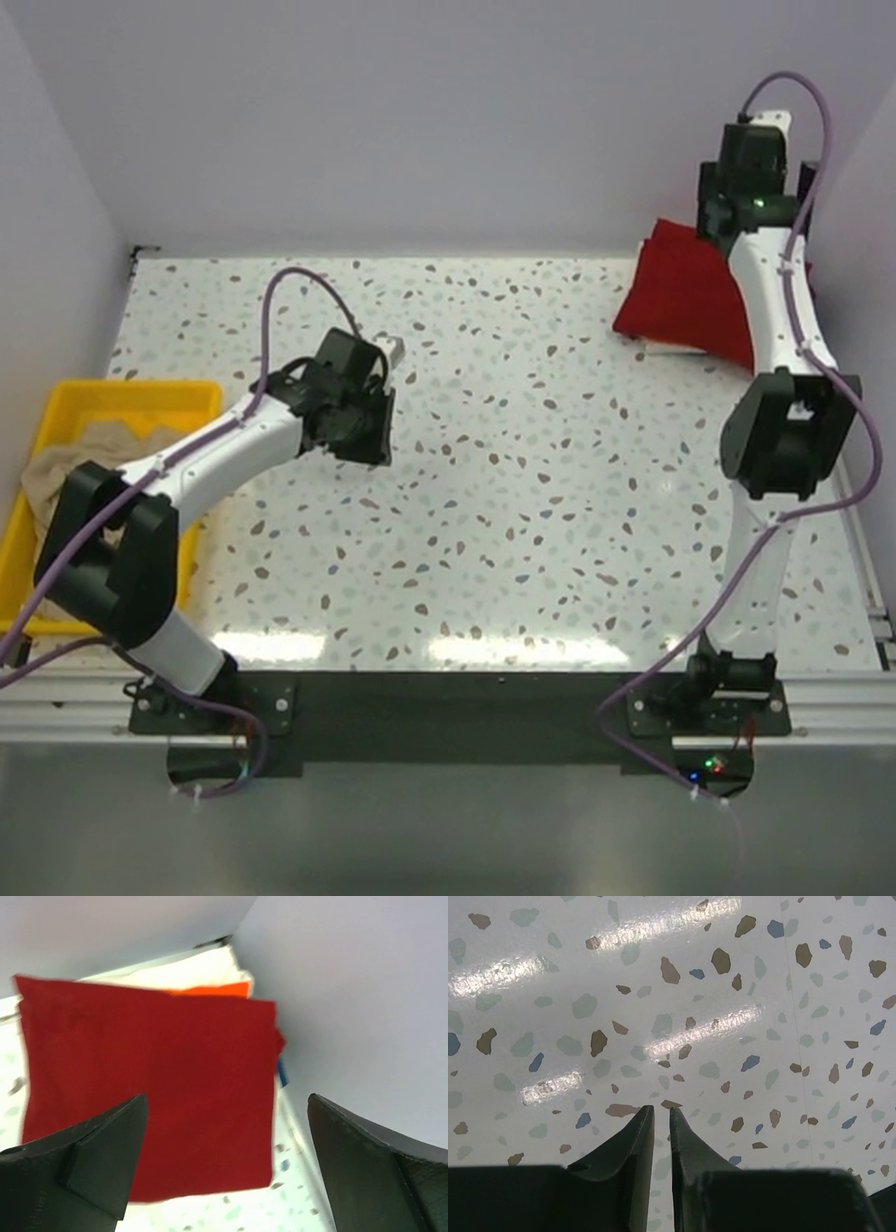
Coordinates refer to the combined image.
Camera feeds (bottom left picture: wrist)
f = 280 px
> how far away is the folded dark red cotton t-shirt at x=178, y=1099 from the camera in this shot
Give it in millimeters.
287
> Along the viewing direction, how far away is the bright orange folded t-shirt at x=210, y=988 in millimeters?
315
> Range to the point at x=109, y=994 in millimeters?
277
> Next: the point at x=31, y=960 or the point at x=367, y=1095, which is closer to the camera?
point at x=31, y=960
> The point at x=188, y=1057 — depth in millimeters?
293
